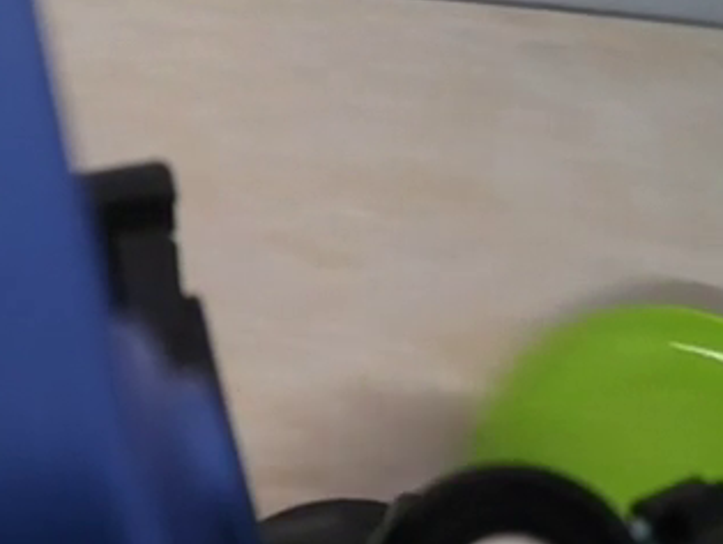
How far does the camera sit from pixel 510,231 in inches? Answer: 19.2 in
How far does the camera sit from pixel 413,342 in inches? Answer: 18.5 in
How far does the camera sit from pixel 309,372 in inches? Answer: 18.3 in
How far does the camera sit from pixel 291,206 in inches? Answer: 19.5 in
How far does the camera sit from pixel 254,150 in inches? Answer: 19.9 in
How far does the camera sit from pixel 650,197 in inches? Answer: 19.4 in
what is distance of pixel 293,480 to the camera
(in inches) Answer: 17.6 in
What distance is there between pixel 293,480 and pixel 510,231 in inches? Answer: 5.4 in
